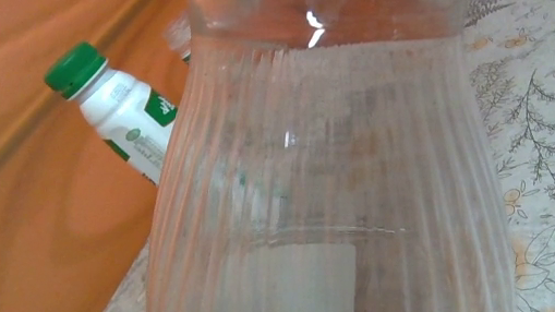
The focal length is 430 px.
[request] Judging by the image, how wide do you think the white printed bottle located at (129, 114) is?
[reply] I'd say 48 millimetres.
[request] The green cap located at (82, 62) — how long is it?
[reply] That's around 39 millimetres.
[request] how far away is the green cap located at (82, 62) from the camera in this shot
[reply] Depth: 283 millimetres.
